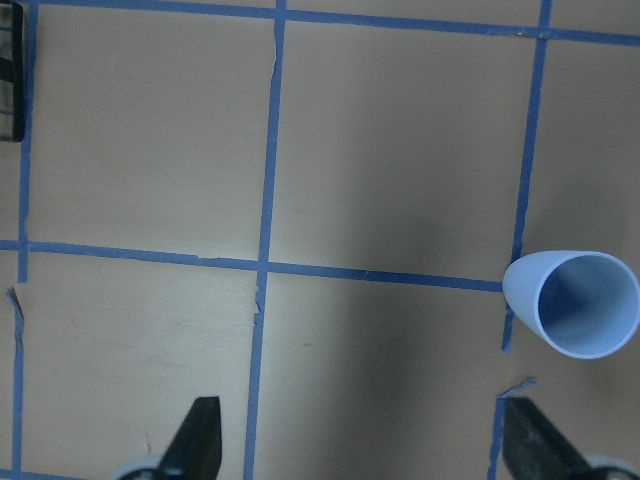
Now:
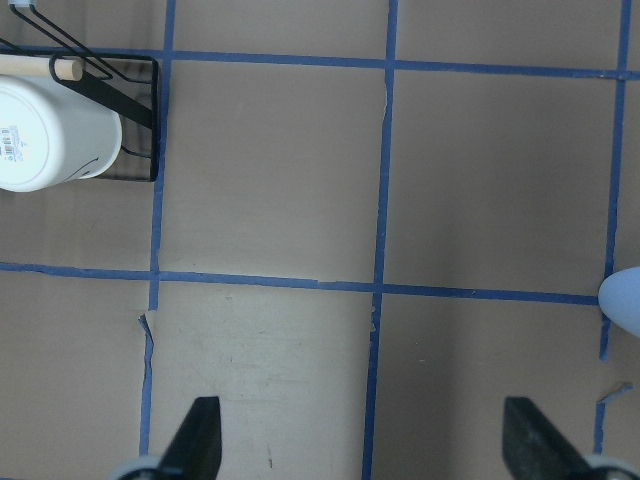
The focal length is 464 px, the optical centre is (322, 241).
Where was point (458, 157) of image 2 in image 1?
[354, 123]
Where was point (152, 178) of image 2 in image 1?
[17, 138]
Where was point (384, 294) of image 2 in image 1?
[269, 273]
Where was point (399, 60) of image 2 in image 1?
[291, 10]
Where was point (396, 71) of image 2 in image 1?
[287, 22]
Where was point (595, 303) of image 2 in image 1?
[499, 290]
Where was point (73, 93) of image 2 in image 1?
out of view
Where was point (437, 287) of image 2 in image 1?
[327, 267]
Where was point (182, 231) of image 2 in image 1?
[51, 198]
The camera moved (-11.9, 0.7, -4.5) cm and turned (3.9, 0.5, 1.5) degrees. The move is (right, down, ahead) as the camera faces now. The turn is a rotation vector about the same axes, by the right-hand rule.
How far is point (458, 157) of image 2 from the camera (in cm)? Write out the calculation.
In image 1: (354, 123)
Lens distortion: small
Corrected for the turn = (354, 123) rotated by (-3.9, -0.5, -1.5) degrees = (347, 155)
Disparity in x = 347 - 458 = -111 px
Pixels from centre = 347 - 322 = 25 px
Depth = (focal length * move right - pixels from centre * move ahead) / disparity = (464 * (-11.9) - 25 * (-4.5)) / (-111) = (-5521.6 - (-112.5)) / (-111) = -5409.1 / (-111) = 48.7 cm
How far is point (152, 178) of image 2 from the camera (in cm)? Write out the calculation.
In image 1: (17, 138)
Lens distortion: small
Corrected for the turn = (17, 138) rotated by (-3.9, -0.5, -1.5) degrees = (13, 178)
Disparity in x = 13 - 152 = -139 px
Pixels from centre = 13 - 322 = -309 px
Depth = (focal length * move right - pixels from centre * move ahead) / disparity = (464 * (-11.9) - (-309) * (-4.5)) / (-139) = (-5521.6 - 1390.5) / (-139) = -6912.1 / (-139) = 49.7 cm
